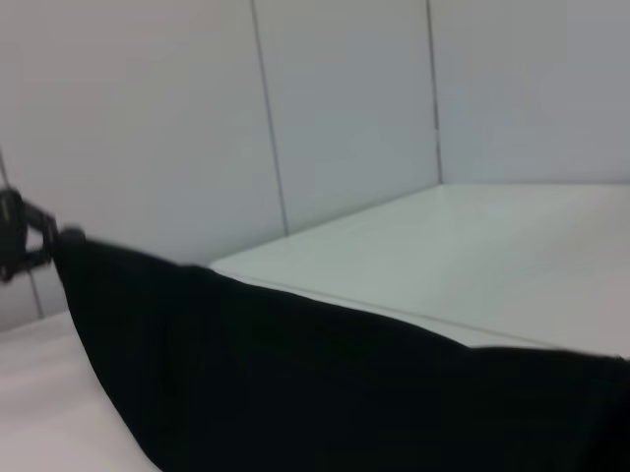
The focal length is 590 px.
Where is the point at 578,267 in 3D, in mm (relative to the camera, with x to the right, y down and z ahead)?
(272, 32, 636)

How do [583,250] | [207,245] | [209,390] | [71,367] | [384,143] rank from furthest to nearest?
1. [384,143]
2. [207,245]
3. [583,250]
4. [71,367]
5. [209,390]

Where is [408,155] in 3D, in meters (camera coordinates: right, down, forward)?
(0.170, -0.160, 1.166)

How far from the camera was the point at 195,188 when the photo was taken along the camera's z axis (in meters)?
0.910

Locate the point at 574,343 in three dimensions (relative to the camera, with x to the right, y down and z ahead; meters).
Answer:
(0.196, 0.083, 0.467)

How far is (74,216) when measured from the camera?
0.814 metres

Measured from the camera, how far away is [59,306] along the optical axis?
0.818m

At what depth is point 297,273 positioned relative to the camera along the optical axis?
0.772 m

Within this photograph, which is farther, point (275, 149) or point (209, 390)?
point (275, 149)

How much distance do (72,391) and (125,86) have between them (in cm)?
46.3

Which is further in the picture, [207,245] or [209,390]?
[207,245]

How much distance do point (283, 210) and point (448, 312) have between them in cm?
49.2

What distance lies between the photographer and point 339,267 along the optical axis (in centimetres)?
77.0

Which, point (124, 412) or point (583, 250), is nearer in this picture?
point (124, 412)

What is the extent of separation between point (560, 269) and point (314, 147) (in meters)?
0.512

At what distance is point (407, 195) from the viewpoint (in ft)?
3.870

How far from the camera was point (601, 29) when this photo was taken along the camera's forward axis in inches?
36.65

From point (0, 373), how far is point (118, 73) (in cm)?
42.9

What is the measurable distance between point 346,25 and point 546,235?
20.21 inches

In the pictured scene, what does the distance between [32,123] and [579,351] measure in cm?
68.6

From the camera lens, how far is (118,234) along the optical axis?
851 millimetres

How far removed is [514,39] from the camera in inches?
40.74

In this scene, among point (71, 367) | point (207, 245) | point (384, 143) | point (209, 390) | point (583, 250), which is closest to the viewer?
point (209, 390)
